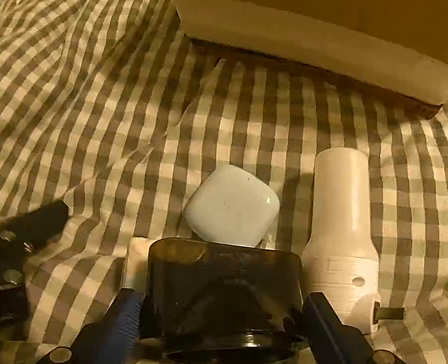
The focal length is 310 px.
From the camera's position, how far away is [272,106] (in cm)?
21.6

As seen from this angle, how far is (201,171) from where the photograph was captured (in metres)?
0.20

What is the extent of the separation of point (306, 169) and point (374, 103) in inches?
3.25

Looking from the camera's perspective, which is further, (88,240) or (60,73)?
(60,73)

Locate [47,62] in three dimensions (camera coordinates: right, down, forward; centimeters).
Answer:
(-16.1, -11.5, 23.6)

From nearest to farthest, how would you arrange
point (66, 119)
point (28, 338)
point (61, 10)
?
point (28, 338), point (66, 119), point (61, 10)

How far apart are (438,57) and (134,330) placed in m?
0.22

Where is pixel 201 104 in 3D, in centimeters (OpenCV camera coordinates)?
(-1.7, -5.7, 22.1)

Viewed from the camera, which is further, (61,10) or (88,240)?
(61,10)

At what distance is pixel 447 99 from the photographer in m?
0.20

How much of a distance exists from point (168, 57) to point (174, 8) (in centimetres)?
7.6

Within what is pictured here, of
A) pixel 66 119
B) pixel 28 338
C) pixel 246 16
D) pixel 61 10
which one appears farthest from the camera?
pixel 61 10

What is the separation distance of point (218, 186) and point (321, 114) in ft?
0.30

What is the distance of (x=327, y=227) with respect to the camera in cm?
15.1

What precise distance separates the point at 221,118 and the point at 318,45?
85 millimetres

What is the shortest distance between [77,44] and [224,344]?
0.28 metres

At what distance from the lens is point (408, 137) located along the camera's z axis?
189mm

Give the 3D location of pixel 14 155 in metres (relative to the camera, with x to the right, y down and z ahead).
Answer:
(-0.179, -0.028, 0.220)

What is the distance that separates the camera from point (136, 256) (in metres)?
0.14

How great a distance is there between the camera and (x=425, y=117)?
195 mm

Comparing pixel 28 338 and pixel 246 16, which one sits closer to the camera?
pixel 28 338

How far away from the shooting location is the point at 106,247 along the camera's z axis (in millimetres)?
183

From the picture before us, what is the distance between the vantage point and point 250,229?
0.17m
